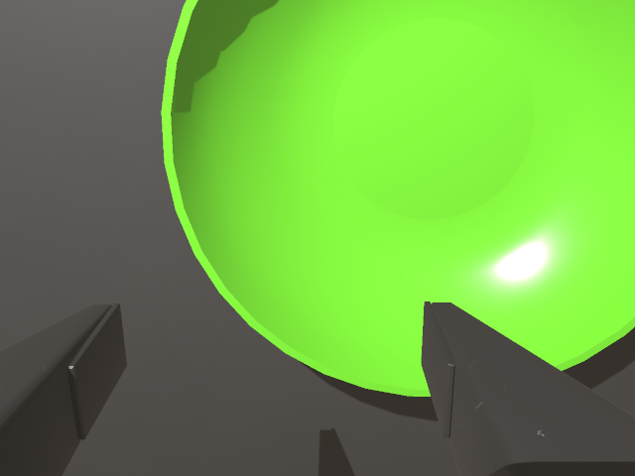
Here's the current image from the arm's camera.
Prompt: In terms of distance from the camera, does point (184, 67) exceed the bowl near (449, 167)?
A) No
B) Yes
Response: A

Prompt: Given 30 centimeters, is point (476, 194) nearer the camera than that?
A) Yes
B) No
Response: A

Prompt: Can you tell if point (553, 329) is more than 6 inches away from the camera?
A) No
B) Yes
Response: B

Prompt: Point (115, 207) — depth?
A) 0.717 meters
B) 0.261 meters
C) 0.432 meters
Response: B

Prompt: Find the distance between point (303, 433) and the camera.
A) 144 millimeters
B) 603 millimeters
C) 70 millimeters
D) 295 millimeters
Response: D

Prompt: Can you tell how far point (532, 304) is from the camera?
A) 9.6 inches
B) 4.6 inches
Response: A

